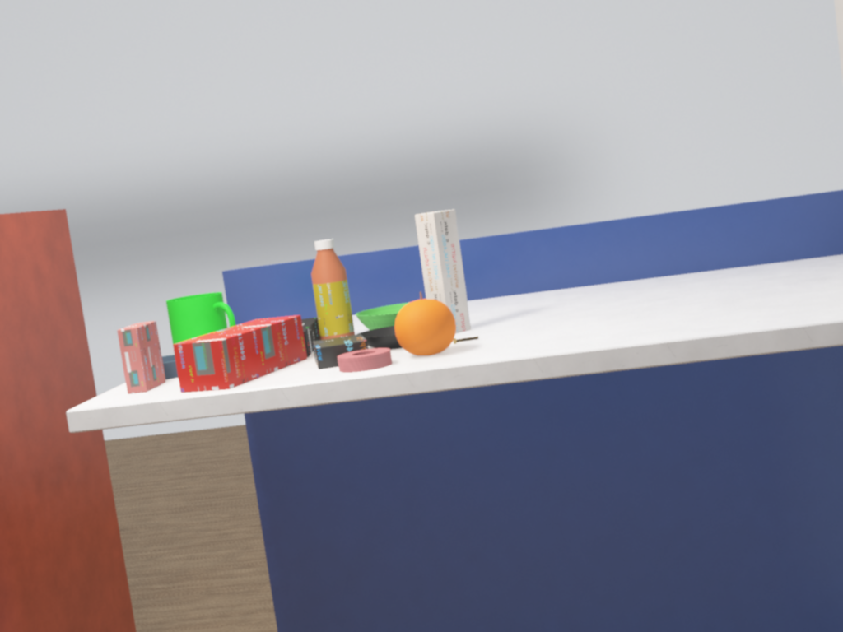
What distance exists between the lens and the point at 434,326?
5.133 ft

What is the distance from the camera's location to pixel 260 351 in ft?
5.321

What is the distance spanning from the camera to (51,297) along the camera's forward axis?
226.4 centimetres

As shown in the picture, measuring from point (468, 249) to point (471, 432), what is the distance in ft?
1.153

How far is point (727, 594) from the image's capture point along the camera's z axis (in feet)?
7.501

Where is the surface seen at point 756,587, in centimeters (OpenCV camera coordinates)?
(63.6, 51.5, 227.8)

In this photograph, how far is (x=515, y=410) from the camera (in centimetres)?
229.4

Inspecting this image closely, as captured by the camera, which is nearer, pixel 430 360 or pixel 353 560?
pixel 430 360

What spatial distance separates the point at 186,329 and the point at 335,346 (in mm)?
379

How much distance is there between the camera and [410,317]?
1571 millimetres

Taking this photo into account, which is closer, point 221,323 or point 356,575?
point 221,323

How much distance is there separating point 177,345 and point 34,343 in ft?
2.359

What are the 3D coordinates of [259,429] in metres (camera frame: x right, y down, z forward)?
(-0.318, 0.224, 2.361)

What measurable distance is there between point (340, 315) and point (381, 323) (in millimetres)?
77

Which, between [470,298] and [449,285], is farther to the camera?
[470,298]

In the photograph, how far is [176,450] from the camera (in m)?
5.937

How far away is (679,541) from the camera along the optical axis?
2.285 meters
